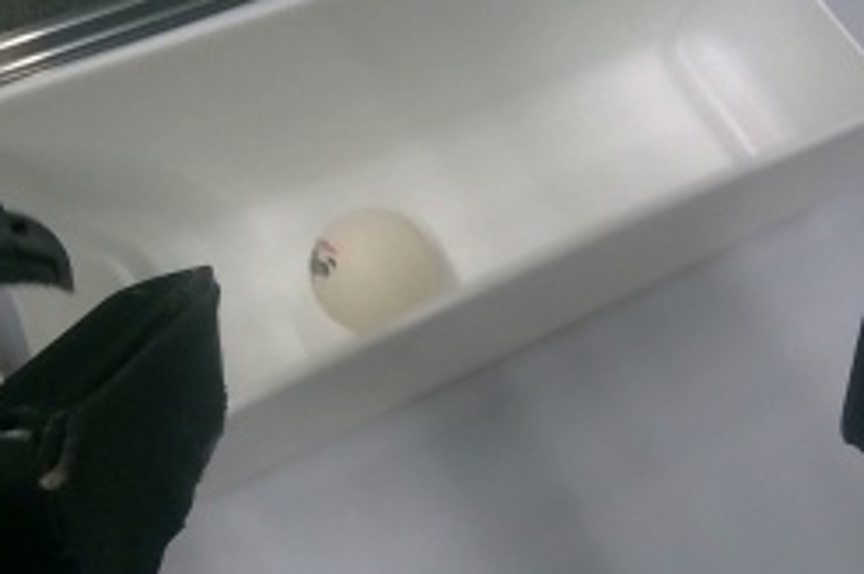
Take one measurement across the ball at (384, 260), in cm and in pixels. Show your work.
Real span ≈ 4.7 cm
Edges: (316, 303), (429, 233)
Span in pixels = √((429 - 316)² + (303 - 233)²) = 133 px
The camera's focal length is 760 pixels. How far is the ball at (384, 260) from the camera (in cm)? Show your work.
Distance from the camera = focal length × real span / span in pixels = 760 × 4.7 / 133 = 26.9 cm
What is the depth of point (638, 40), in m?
0.304
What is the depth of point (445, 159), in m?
0.290
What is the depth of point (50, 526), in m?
0.061
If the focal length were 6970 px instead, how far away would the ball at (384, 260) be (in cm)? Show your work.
Distance from the camera = focal length × real span / span in pixels = 6970 × 4.7 / 133 = 246.3 cm
